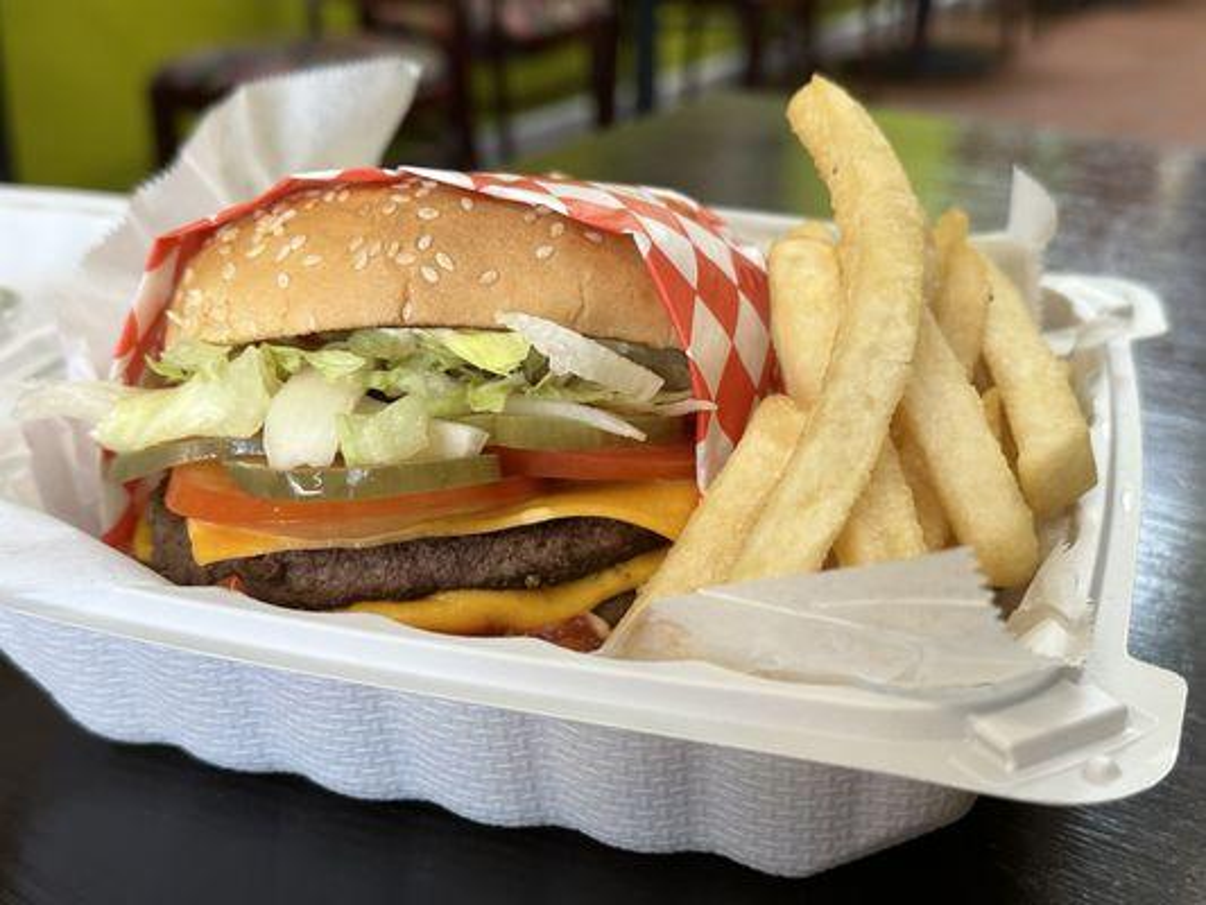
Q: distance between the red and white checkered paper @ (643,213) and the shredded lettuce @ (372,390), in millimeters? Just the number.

67

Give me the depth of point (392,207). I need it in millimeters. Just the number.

450

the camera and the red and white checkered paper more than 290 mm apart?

yes

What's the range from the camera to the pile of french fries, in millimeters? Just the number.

390

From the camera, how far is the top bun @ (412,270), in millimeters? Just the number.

437

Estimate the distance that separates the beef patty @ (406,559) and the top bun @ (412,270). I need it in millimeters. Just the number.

59

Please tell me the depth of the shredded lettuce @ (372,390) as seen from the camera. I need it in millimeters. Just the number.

443

